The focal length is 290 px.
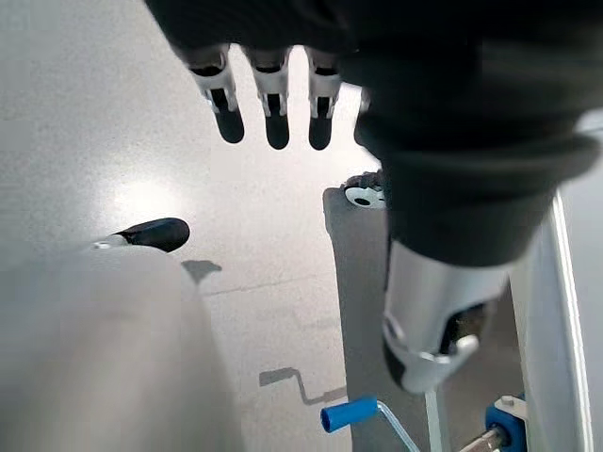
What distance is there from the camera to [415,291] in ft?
0.281

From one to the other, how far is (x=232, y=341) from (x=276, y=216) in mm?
290

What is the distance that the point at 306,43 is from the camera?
0.061 metres

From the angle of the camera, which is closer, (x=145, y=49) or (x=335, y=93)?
(x=335, y=93)

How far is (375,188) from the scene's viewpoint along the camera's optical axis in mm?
608

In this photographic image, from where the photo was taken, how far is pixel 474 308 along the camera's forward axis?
84 mm

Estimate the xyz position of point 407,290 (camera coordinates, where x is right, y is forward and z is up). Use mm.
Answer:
(30, 87, -14)

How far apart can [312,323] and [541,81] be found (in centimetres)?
67.6

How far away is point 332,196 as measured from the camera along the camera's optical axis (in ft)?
2.437

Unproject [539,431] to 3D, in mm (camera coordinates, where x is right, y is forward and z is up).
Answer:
(254, 320, -208)

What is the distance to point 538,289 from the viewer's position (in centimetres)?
29.4

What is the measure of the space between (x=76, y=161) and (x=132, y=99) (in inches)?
6.53

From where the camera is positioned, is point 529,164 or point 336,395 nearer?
point 529,164

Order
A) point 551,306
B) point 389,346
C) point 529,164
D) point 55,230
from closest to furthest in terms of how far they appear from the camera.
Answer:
1. point 529,164
2. point 389,346
3. point 551,306
4. point 55,230

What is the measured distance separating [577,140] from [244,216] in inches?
24.80

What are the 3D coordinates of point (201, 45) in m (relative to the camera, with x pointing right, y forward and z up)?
(-0.025, 0.068, 0.045)

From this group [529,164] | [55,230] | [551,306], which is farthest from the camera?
[55,230]

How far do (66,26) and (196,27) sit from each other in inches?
30.51

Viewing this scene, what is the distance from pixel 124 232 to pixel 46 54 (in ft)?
1.239

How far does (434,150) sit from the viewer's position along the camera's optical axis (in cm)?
6.0

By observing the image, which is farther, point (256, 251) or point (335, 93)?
point (256, 251)

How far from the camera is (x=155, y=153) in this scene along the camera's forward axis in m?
0.601

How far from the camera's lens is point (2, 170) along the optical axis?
514mm
